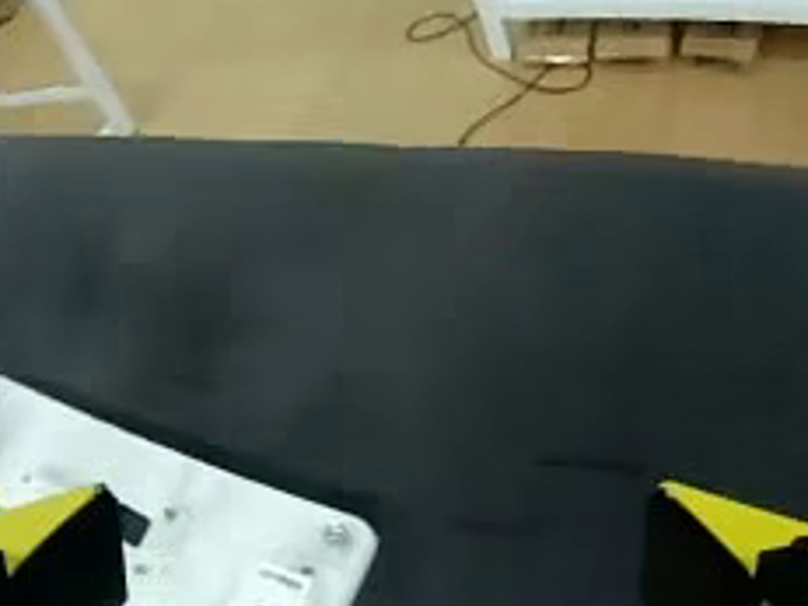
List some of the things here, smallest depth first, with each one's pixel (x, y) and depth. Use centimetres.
brown cardboard box: [722, 43], 143.5 cm
brown cardboard box: [613, 40], 157.2 cm
brown cardboard box: [561, 43], 164.2 cm

